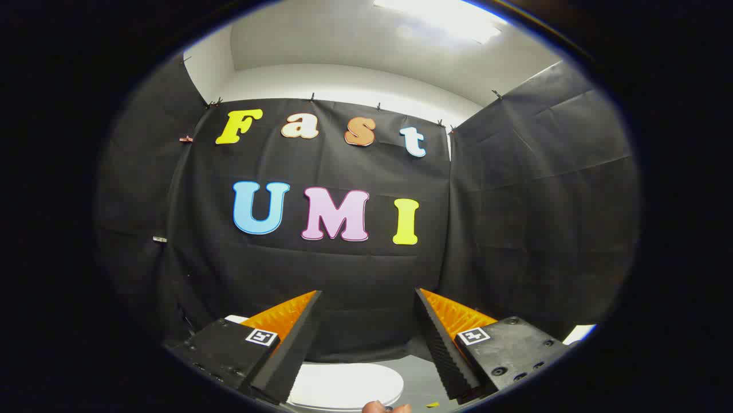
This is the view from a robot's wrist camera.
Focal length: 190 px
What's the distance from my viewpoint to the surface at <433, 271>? 1.087 m
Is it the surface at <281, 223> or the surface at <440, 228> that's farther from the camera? the surface at <440, 228>
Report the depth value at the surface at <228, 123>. 0.869 m
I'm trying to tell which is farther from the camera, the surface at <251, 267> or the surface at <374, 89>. the surface at <374, 89>
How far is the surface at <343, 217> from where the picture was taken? 0.981 m
